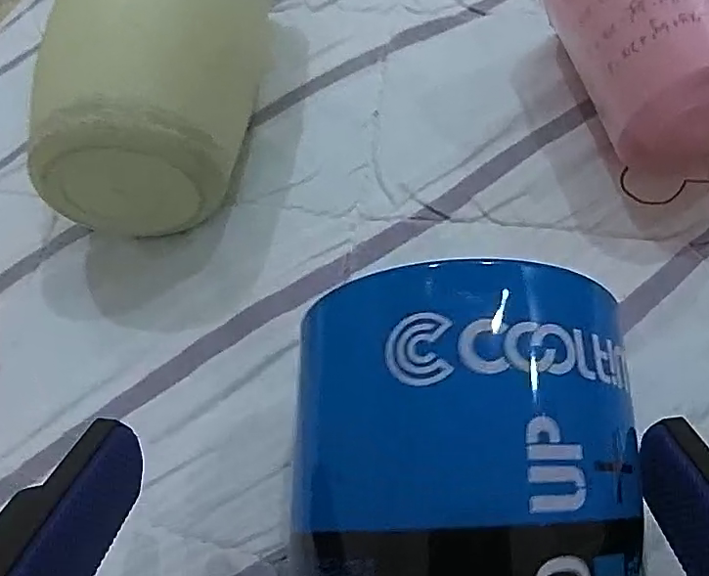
Prompt: Of the surface at column 659, row 398 and the surface at column 83, row 351, which sits deeper in the scene? Use a full sentence.
Response: From the camera's viewpoint, the farther of the surface at column 659, row 398 and the surface at column 83, row 351 is the surface at column 83, row 351.

Prompt: How far away from the viewer does the surface at column 204, row 66 sit? (Unit: centimeters) Use a full sentence.
Response: The surface at column 204, row 66 has a depth from the camera of 15.3 centimetres.

Prompt: Report the depth value at the surface at column 90, row 23. (Unit: centimeters) Use a full sentence.
Response: The depth of the surface at column 90, row 23 is 14.3 centimetres.

Prompt: What's the depth of the surface at column 354, row 548 in this frame? (Unit: centimeters) Use a full sentence.
Response: The surface at column 354, row 548 is at a depth of 8.1 centimetres.

Prompt: Nearer to camera: the surface at column 394, row 120, or the surface at column 465, row 289? Use a full sentence.
Response: Between the surface at column 394, row 120 and the surface at column 465, row 289, the one more in the foreground is the surface at column 465, row 289.

Prompt: What's the straight distance from the surface at column 354, row 548 over to the surface at column 659, row 398? (Unit: centimeters) Use a full sentence.
Response: The 3D distance between the surface at column 354, row 548 and the surface at column 659, row 398 comes to 9.2 centimetres.

